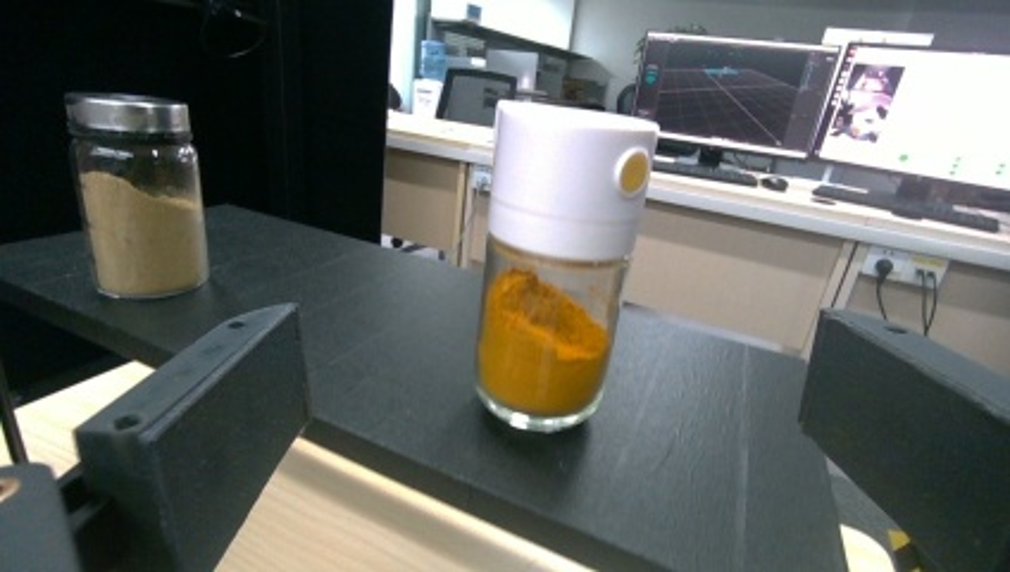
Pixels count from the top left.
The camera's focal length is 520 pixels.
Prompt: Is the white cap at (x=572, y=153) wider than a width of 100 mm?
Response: no

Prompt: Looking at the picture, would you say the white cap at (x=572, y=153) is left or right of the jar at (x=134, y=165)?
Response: right

